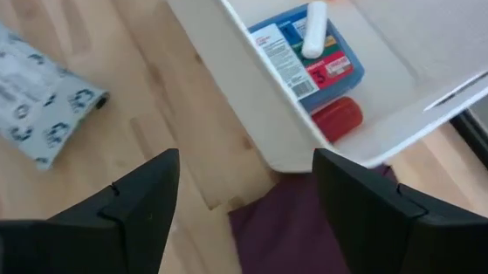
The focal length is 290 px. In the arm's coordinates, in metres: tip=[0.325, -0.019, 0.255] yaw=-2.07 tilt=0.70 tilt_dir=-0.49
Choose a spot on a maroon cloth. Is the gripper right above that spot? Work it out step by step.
Maroon cloth: at (286, 243)
Going straight down, the gripper lands at: (237, 202)
Gap right in the image ≈ 0.048 m
Gap up in the image ≈ -0.044 m
Image right, in the arm's axes = (cos(yaw), sin(yaw)) = (cos(-2.07), sin(-2.07)) = (-0.479, -0.878)
Image up, in the arm's axes = (-sin(yaw), cos(yaw)) = (0.878, -0.479)
Move = gap right × image right + gap up × image up = 0.048 × (-0.479, -0.878) + (-0.044) × (0.878, -0.479) = (-0.062, -0.021) m
Target = tip + move = (0.325, -0.019) + (-0.062, -0.021) = (0.263, -0.040) m
Length of the move = √((-0.062)² + (-0.021)²) = 0.065 m
Lined up (within 0.02 m)? 0.065 ≥ 0.02, so no
